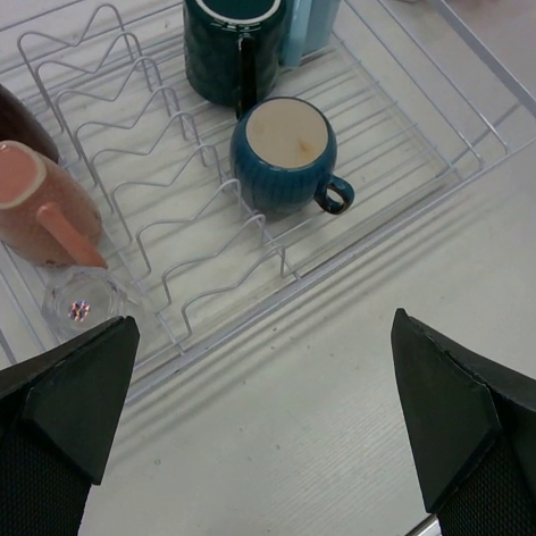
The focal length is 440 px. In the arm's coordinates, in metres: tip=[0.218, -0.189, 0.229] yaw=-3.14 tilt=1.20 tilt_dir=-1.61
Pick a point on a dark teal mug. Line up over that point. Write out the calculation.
Dark teal mug: pixel (233, 30)
Spot straight below the gripper: (238, 395)
Gap right in the picture ≈ -0.017 m
Gap up in the picture ≈ 0.257 m
Picture right, in the arm's axes = (cos(yaw), sin(yaw)) = (cos(-3.14), sin(-3.14)) = (-1.000, -0.002)
Picture up, in the arm's axes = (-sin(yaw), cos(yaw)) = (0.002, -1.000)
Move = gap right × picture right + gap up × picture up = -0.017 × (-1.000, -0.002) + 0.257 × (0.002, -1.000) = (0.018, -0.257) m
New position = tip + move = (0.218, -0.189) + (0.018, -0.257) = (0.236, -0.446) m
Length of the move = √(0.018² + (-0.257)²) = 0.258 m
Already lined up (within 0.02 m)? 0.258 ≥ 0.02, so no
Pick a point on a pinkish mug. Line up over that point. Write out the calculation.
Pinkish mug: pixel (33, 203)
Spot straight below the gripper: (238, 395)
Gap right in the picture ≈ -0.133 m
Gap up in the picture ≈ 0.103 m
Picture right, in the arm's axes = (cos(yaw), sin(yaw)) = (cos(-3.14), sin(-3.14)) = (-1.000, -0.002)
Picture up, in the arm's axes = (-sin(yaw), cos(yaw)) = (0.002, -1.000)
Move = gap right × picture right + gap up × picture up = -0.133 × (-1.000, -0.002) + 0.103 × (0.002, -1.000) = (0.133, -0.103) m
New position = tip + move = (0.218, -0.189) + (0.133, -0.103) = (0.351, -0.292) m
Length of the move = √(0.133² + (-0.103)²) = 0.168 m
Already lined up (within 0.02 m)? 0.168 ≥ 0.02, so no
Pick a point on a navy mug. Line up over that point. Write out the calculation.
Navy mug: pixel (283, 151)
Spot straight below the gripper: (238, 395)
Gap right in the picture ≈ 0.024 m
Gap up in the picture ≈ 0.165 m
Picture right, in the arm's axes = (cos(yaw), sin(yaw)) = (cos(-3.14), sin(-3.14)) = (-1.000, -0.002)
Picture up, in the arm's axes = (-sin(yaw), cos(yaw)) = (0.002, -1.000)
Move = gap right × picture right + gap up × picture up = 0.024 × (-1.000, -0.002) + 0.165 × (0.002, -1.000) = (-0.024, -0.165) m
New position = tip + move = (0.218, -0.189) + (-0.024, -0.165) = (0.194, -0.354) m
Length of the move = √((-0.024)² + (-0.165)²) = 0.167 m
Already lined up (within 0.02 m)? 0.167 ≥ 0.02, so no
